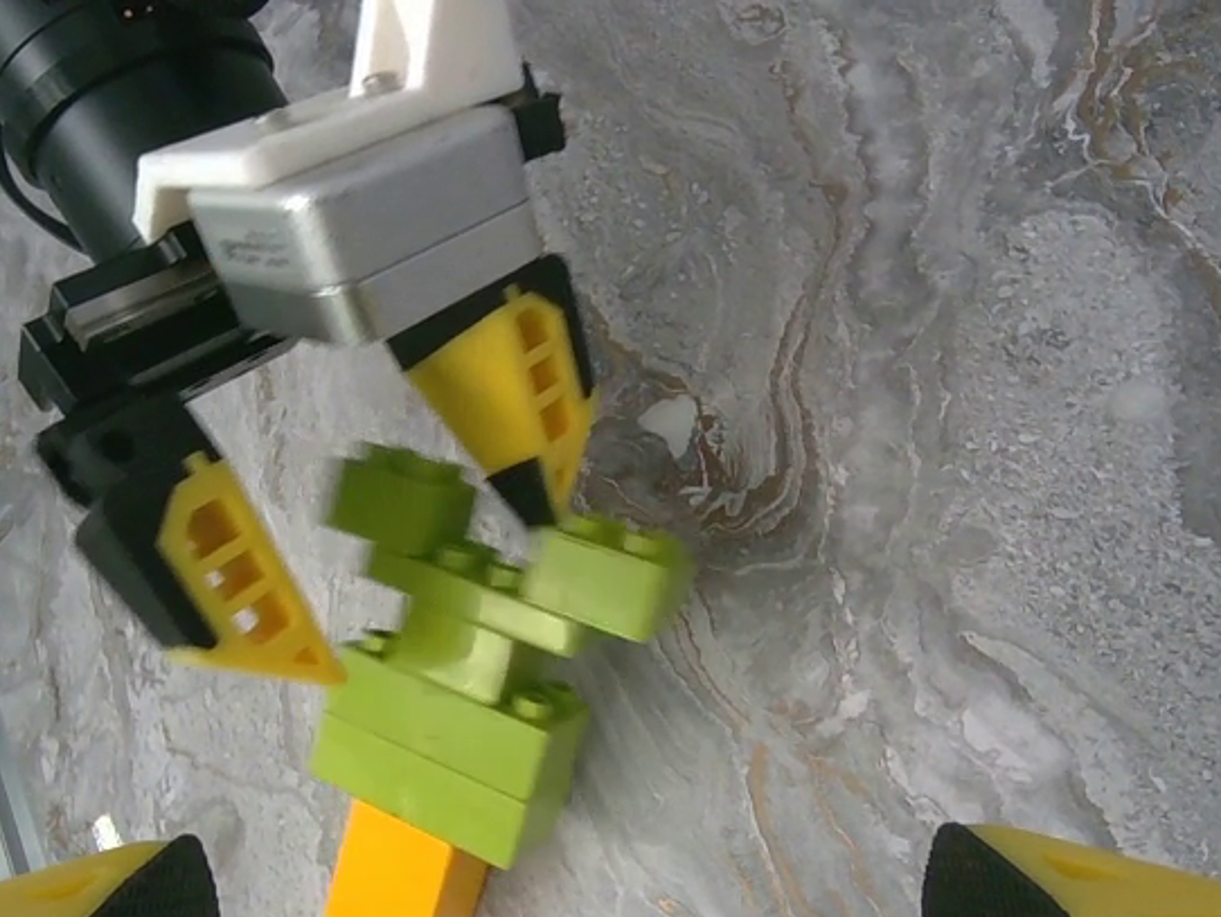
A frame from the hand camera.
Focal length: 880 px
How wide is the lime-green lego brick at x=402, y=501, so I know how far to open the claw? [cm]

around 3.6 cm

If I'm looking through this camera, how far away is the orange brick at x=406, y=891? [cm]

around 23.3 cm

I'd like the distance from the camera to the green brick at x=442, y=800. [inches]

around 8.8 in

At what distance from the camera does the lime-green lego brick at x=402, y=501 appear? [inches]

around 8.9 in

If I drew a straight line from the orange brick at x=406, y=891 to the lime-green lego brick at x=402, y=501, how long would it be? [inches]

around 4.1 in

